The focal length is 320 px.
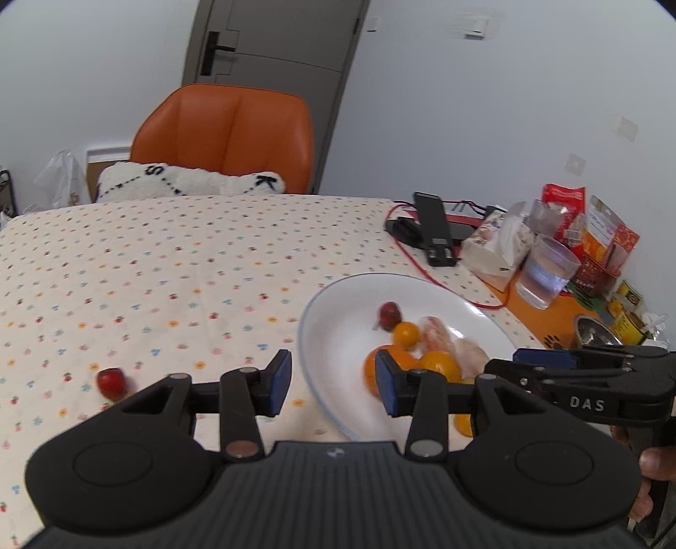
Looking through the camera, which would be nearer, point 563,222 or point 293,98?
point 563,222

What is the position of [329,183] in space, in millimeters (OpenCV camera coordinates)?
(-33, -585, 1803)

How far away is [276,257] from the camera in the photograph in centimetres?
35.5

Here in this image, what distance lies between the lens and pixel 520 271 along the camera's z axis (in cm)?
49.2

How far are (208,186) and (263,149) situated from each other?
162mm

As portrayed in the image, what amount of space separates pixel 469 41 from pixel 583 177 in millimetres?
663

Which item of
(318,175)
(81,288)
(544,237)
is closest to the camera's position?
(81,288)

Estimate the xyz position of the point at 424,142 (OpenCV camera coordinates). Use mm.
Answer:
(357, -560, 1137)

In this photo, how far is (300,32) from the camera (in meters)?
1.245

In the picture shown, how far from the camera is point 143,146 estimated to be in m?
0.619

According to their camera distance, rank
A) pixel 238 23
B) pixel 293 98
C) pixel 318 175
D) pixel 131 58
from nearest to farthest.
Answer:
pixel 293 98
pixel 131 58
pixel 238 23
pixel 318 175

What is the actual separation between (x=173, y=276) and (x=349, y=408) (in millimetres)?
211

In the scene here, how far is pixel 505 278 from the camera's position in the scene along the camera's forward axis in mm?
415

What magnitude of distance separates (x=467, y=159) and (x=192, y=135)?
2.885ft

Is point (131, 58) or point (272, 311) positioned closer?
point (272, 311)

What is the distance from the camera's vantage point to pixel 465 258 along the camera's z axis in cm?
45.3

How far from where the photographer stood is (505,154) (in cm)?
83.8

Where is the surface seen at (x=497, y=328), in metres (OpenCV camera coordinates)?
(0.162, 0.047, 0.283)

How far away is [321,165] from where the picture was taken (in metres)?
1.830

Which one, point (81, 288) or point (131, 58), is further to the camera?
point (131, 58)

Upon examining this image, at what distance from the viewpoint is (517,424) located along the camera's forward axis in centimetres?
6.1

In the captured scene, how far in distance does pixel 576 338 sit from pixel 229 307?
40.2 centimetres

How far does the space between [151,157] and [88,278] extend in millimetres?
535
